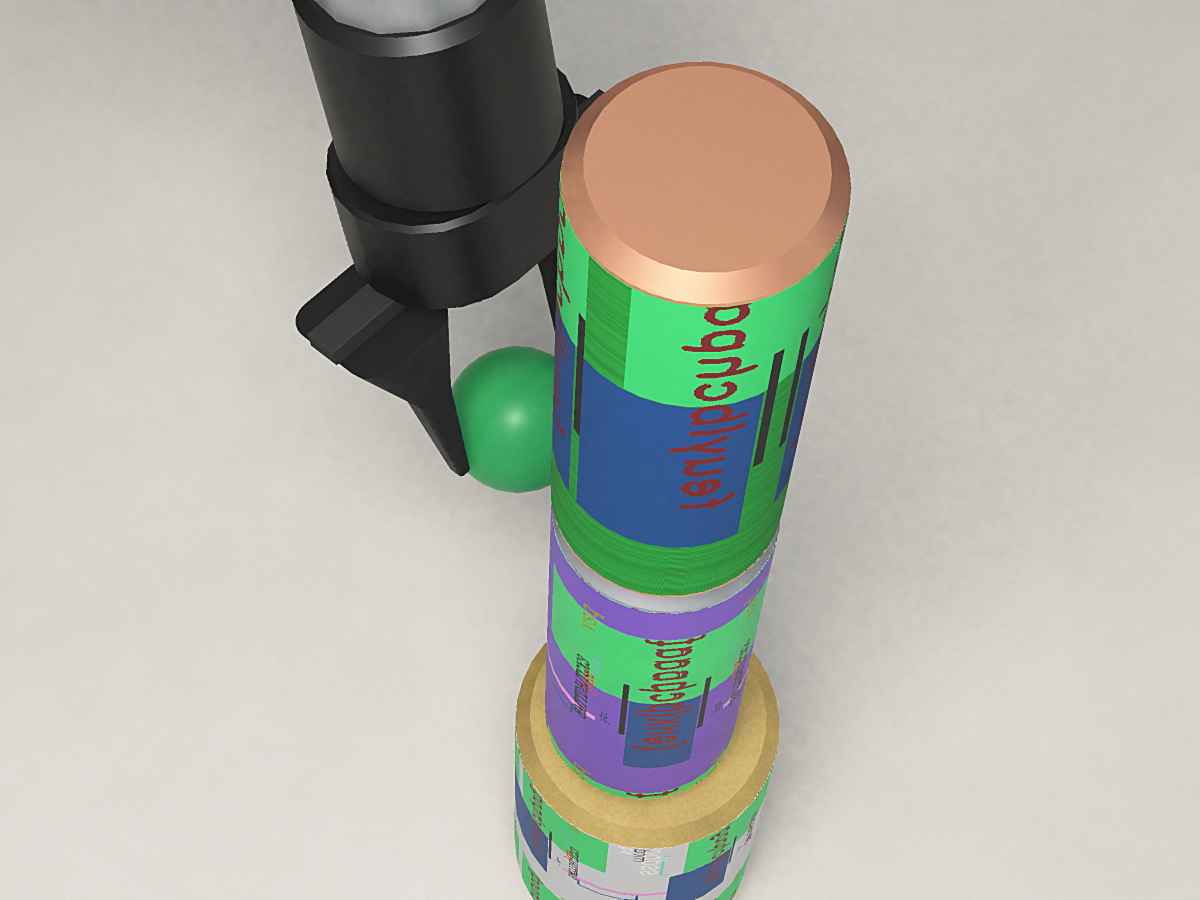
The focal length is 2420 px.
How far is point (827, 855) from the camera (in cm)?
77.2
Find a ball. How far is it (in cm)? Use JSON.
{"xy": [508, 418], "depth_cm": 68.6}
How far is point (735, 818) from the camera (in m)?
0.667
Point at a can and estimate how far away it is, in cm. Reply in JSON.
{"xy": [688, 319], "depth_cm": 43.4}
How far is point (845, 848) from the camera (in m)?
0.773
